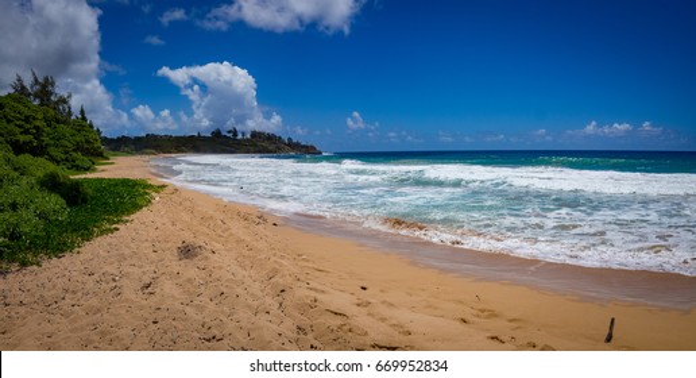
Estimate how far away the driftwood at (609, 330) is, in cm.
456.6
